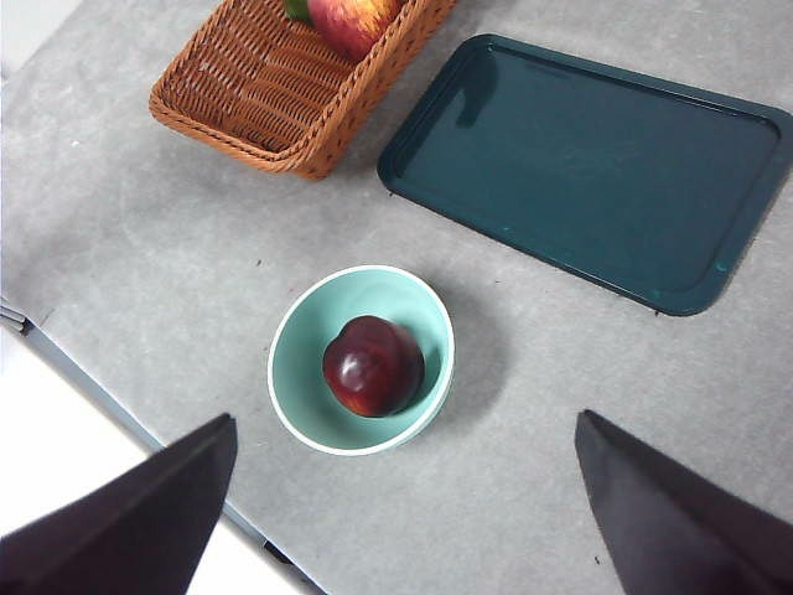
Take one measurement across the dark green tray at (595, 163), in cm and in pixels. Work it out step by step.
Actual size ≈ 27.0 cm
Opposite edges: (431, 84), (758, 227)
Size in pixels = √((758 - 431)² + (227 - 84)²) = 357 px
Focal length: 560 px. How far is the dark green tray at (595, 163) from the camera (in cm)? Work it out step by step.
Depth = focal length · actual size / size in pixels = 560 · 27.0 / 357 = 42.4 cm
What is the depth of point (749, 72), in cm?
39.8
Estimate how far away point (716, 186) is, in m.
0.37
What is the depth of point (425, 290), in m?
0.36
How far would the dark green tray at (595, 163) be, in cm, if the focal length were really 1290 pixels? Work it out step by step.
Depth = focal length · actual size / size in pixels = 1290 · 27.0 / 357 = 97.6 cm
